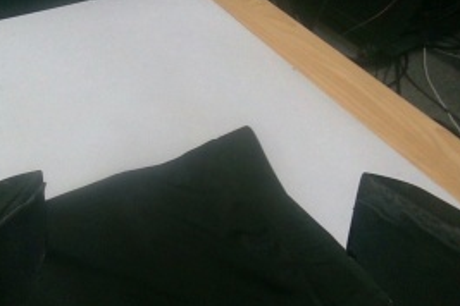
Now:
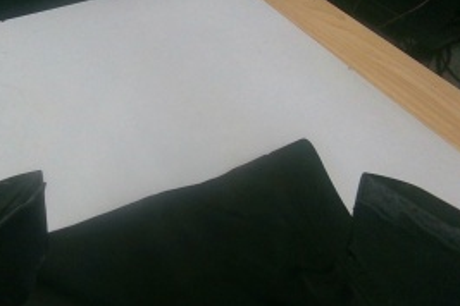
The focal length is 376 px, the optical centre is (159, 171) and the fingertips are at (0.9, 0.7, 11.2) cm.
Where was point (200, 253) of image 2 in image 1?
[160, 220]
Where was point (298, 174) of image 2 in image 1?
[241, 155]
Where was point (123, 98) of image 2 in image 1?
[93, 93]
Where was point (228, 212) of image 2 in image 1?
[182, 187]
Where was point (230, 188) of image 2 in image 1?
[185, 168]
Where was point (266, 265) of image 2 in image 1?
[213, 229]
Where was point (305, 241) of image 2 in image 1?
[245, 210]
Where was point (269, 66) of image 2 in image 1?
[223, 65]
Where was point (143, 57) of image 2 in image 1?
[112, 57]
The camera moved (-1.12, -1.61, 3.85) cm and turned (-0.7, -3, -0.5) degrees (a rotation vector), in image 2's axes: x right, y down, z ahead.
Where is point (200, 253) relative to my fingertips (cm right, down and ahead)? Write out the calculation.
Match in image 1: (160, 220)
Lens distortion: small
Without the rotation = (160, 220) rotated by (0.7, 3, 0.5) degrees = (179, 215)
Disparity in y = 215 - 253 = -38 px
Pixels from centre = 215 - 171 = 44 px
Depth = (focal length * move down - pixels from centre * move ahead) / disparity = (376 * (-1.61) - 44 * 3.85) / (-38) = (-605.36 - 169.4) / (-38) = -774.76 / (-38) = 20.4 cm
Right of the camera = (x - centre x) * depth / focal length = (200 - 159) * 20.4 / 376 = 2.2 cm
Down from the camera = (y - centre y) * depth / focal length = (253 - 171) * 20.4 / 376 = 4.4 cm
Offset = (right, down, depth) - fingertips = (2.2, 4.4, 20.4) - (0.9, 0.7, 11.2) = (1.3, 3.7, 9.2) cm
Is that point where the fingertips would close? no
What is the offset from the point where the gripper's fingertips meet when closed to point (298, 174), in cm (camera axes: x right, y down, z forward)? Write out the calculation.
Match in image 1: (241, 155)
Lens distortion: small
Without the rotation = (241, 155) rotated by (0.7, 3, 0.5) degrees = (262, 151)
Disparity in x = 262 - 298 = -36 px
Pixels from centre = 262 - 159 = 103 px
Depth = (focal length * move right - pixels from centre * move ahead) / disparity = (376 * (-1.12) - 103 * 3.85) / (-36) = (-421.12 - 396.55) / (-36) = -817.67 / (-36) = 22.7 cm
Right of the camera = (x - centre x) * depth / focal length = (298 - 159) * 22.7 / 376 = 8.4 cm
Down from the camera = (y - centre y) * depth / focal length = (174 - 171) * 22.7 / 376 = 0.2 cm
Offset = (right, down, depth) - fingertips = (8.4, 0.2, 22.7) - (0.9, 0.7, 11.2) = (7.5, -0.5, 11.5) cm
Is that point where the fingertips would close? no
